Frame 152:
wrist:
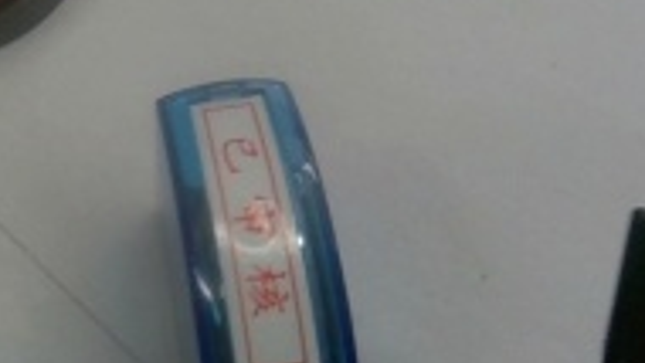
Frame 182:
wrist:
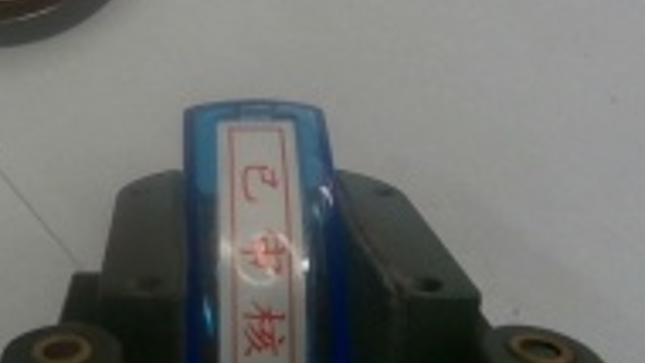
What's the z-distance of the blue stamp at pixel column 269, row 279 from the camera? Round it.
9 centimeters.
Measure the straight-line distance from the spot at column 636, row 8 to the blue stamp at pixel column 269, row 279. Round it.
Approximately 13 centimeters.
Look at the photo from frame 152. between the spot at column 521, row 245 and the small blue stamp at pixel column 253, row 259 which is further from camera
My answer is the spot at column 521, row 245.
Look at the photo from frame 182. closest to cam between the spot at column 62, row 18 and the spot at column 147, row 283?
That's the spot at column 147, row 283.
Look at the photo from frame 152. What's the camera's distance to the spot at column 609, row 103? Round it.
That's 18 centimeters.
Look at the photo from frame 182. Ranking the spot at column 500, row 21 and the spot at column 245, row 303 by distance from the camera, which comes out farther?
The spot at column 500, row 21 is further.
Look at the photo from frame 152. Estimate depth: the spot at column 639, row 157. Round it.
Approximately 17 centimeters.
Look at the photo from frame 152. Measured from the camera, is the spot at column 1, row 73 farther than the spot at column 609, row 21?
No
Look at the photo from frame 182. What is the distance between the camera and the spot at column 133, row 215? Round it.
9 centimeters, roughly.
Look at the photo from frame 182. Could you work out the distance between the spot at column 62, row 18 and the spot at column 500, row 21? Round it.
It comes to 10 centimeters.
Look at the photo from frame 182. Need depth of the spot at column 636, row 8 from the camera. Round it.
18 centimeters, roughly.
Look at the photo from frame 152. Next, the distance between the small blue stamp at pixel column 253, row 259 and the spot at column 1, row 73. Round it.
Close to 10 centimeters.
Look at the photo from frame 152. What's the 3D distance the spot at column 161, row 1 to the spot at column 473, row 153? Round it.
Around 8 centimeters, point to point.
